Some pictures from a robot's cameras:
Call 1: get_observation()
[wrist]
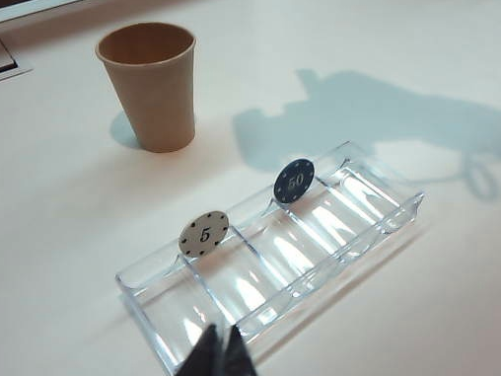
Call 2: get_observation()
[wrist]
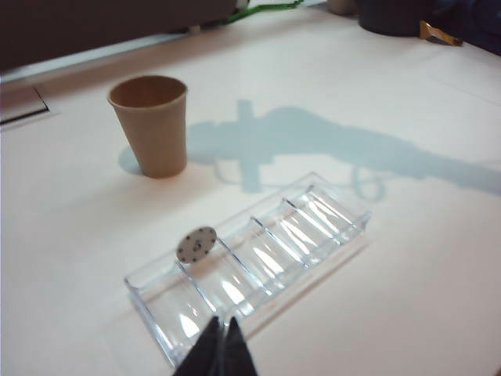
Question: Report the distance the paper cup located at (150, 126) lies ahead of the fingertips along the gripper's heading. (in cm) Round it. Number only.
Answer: 26

